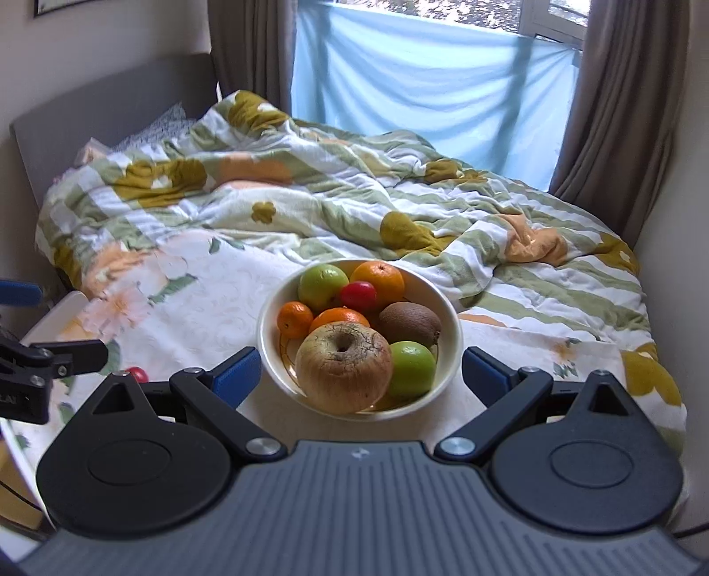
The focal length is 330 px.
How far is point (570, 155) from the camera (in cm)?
104.8
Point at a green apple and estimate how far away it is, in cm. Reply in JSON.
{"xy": [410, 368], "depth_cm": 25.5}
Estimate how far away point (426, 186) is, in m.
1.027
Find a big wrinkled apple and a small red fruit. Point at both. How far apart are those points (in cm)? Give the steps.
Big wrinkled apple: at (344, 368), depth ~ 20.8 cm
Small red fruit: at (358, 296), depth ~ 30.6 cm
Offset across the image ~ 4.1 cm
Depth offset = 30.6 - 20.8 = 9.8 cm
Distance = sqrt(offset across the image**2 + depth offset**2) = sqrt(4.1**2 + 9.8**2) = 10.6 cm
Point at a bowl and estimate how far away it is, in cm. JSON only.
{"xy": [450, 337], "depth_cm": 30.8}
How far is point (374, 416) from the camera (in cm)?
23.6
